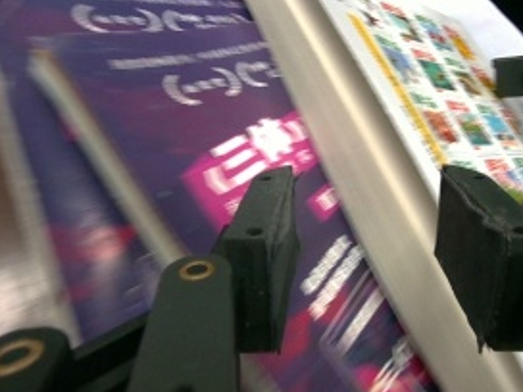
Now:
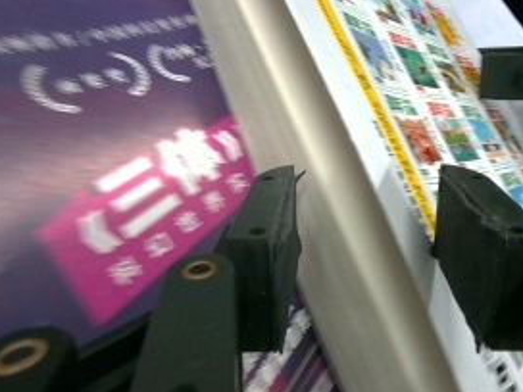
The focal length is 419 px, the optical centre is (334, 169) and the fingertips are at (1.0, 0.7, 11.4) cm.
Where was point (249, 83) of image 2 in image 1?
[309, 87]
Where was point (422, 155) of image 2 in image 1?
[442, 135]
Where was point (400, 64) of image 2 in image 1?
[422, 72]
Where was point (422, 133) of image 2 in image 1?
[440, 121]
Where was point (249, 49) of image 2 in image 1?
[311, 61]
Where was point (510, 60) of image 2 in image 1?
[518, 64]
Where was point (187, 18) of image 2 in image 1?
[259, 43]
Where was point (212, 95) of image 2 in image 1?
[282, 96]
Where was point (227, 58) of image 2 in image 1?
[293, 69]
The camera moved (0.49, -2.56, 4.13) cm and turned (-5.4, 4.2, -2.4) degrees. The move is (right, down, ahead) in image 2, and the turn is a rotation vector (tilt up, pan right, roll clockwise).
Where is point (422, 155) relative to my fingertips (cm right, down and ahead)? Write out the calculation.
Match in image 1: (442, 135)
Lens distortion: small
Without the rotation = (442, 135) rotated by (5.4, -4.2, 2.4) degrees = (413, 100)
Shift in y = 100 - 155 = -55 px
Pixels from centre = 100 - 169 = -69 px
Depth = (focal length * move down - pixels from centre * move ahead) / shift = (419 * (-2.56) - (-69) * 4.13) / (-55) = (-1072.64 - (-284.97)) / (-55) = -787.67 / (-55) = 14.3 cm
Right of the camera = (x - centre x) * depth / focal length = (422 - 334) * 14.3 / 419 = 3.0 cm
Down from the camera = (y - centre y) * depth / focal length = (155 - 169) * 14.3 / 419 = -0.5 cm
From the fingertips = (right, down, depth) - fingertips = (3.0, -0.5, 14.3) - (1.0, 0.7, 11.4) = (2.0, -1.2, 2.9) cm
Is that point where the fingertips would close? no
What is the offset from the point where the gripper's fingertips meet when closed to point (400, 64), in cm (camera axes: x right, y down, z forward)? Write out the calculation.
Match in image 1: (422, 72)
Lens distortion: small
Without the rotation = (422, 72) rotated by (5.4, -4.2, 2.4) degrees = (397, 34)
Shift in y = 34 - 64 = -30 px
Pixels from centre = 34 - 169 = -135 px
Depth = (focal length * move down - pixels from centre * move ahead) / shift = (419 * (-2.56) - (-135) * 4.13) / (-30) = (-1072.64 - (-557.55)) / (-30) = -515.09 / (-30) = 17.2 cm
Right of the camera = (x - centre x) * depth / focal length = (400 - 334) * 17.2 / 419 = 2.7 cm
Down from the camera = (y - centre y) * depth / focal length = (64 - 169) * 17.2 / 419 = -4.3 cm
From the fingertips = (right, down, depth) - fingertips = (2.7, -4.3, 17.2) - (1.0, 0.7, 11.4) = (1.7, -5.0, 5.8) cm
Is that point where the fingertips would close? no
